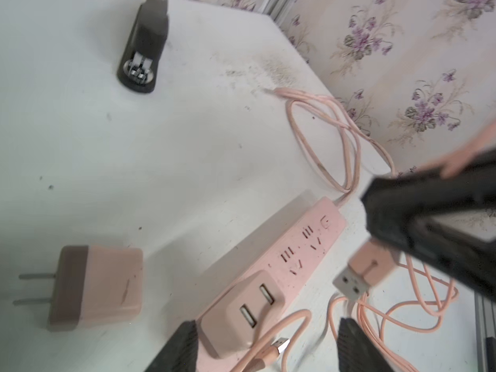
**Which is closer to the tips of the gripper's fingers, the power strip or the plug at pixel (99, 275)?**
The plug.

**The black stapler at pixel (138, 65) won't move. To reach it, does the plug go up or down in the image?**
Up.

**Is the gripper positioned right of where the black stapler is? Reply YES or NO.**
YES.

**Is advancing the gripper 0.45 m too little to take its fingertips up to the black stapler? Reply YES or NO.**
NO.

